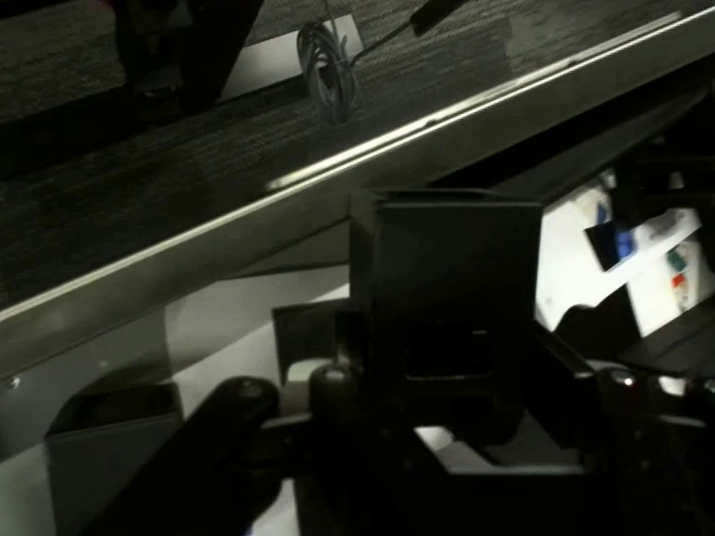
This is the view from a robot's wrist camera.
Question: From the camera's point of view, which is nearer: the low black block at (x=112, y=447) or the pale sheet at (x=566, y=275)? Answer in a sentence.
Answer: The low black block at (x=112, y=447) and the pale sheet at (x=566, y=275) differ in depth, and the closer of them is the low black block.

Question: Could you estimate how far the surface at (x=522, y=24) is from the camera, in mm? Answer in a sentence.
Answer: Along the camera's viewing axis, the surface at (x=522, y=24) is 1092 mm out.

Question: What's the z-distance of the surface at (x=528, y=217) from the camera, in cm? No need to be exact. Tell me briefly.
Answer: The surface at (x=528, y=217) sits 14 cm from the camera.

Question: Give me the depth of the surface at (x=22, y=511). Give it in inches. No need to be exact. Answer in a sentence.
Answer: Looking through the camera, the surface at (x=22, y=511) is about 8 in away.

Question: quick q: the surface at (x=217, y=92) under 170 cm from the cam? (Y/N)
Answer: Y

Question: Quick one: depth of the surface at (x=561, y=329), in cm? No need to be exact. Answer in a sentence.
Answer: The estimated depth of the surface at (x=561, y=329) from the camera is 29 cm.

